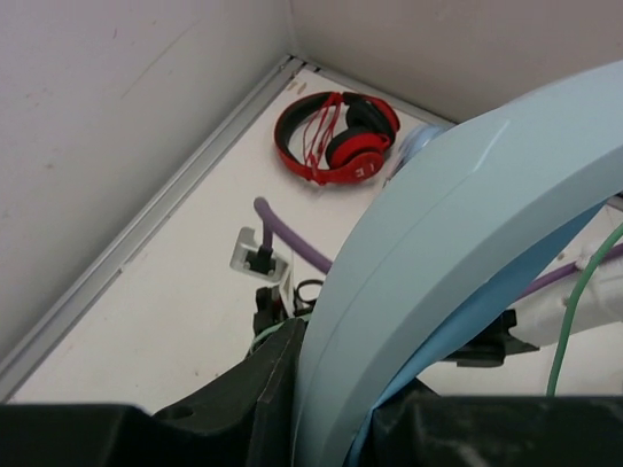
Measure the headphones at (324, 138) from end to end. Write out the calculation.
Actual span ≈ 18.5 cm
Endpoints: (274, 138), (395, 138)
Span in pixels = 395 − 274 = 121 px
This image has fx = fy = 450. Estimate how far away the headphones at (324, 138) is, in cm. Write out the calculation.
Distance = focal length × actual span ÷ span in pixels = 450 × 18.5 ÷ 121 = 68.8 cm
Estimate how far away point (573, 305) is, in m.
0.306
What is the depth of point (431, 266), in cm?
6.9
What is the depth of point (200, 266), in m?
0.642
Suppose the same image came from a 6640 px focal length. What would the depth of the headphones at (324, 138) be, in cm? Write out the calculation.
Distance = focal length × actual span ÷ span in pixels = 6640 × 18.5 ÷ 121 = 1015.2 cm
